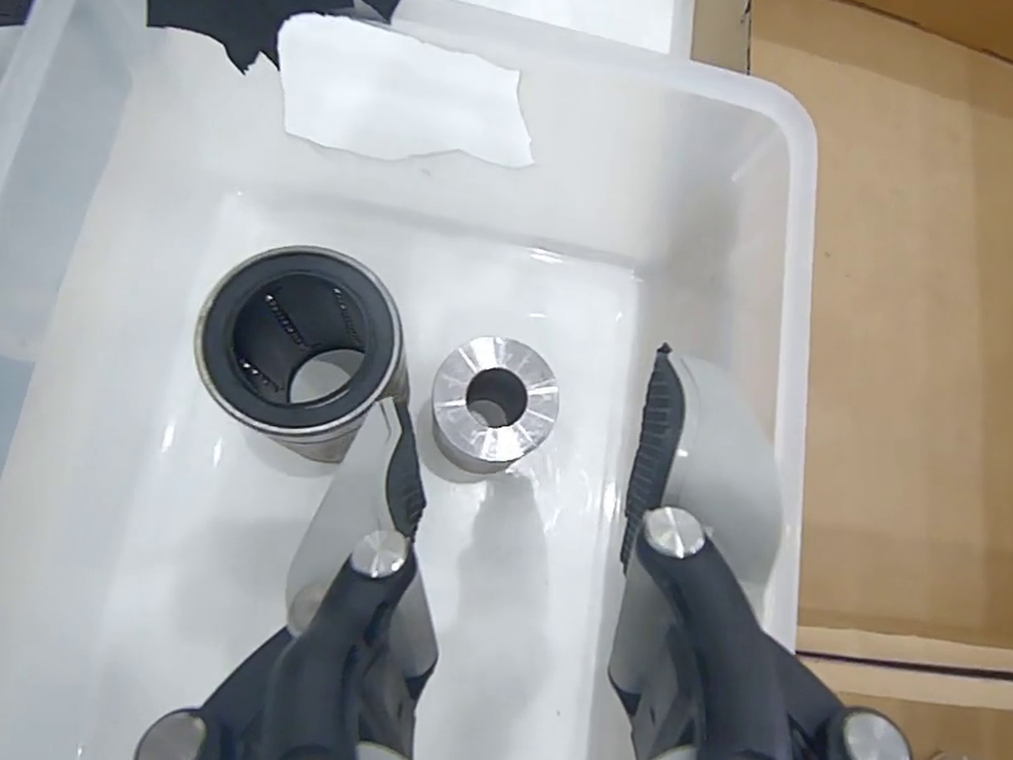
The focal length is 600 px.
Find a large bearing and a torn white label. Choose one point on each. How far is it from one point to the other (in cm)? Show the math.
Large bearing: pixel (296, 337), depth ≈ 19.5 cm
Torn white label: pixel (362, 87), depth ≈ 17.3 cm
Difference in the image plane ≈ 7.7 cm
Depth difference = 19.5 - 17.3 = 2.2 cm
Straight-line distance = sqrt(difference in the image plane^2 + depth difference^2) = sqrt(7.7^2 + 2.2^2) = 8.0 cm
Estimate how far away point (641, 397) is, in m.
0.24
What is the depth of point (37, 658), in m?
0.18
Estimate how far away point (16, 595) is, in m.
0.18
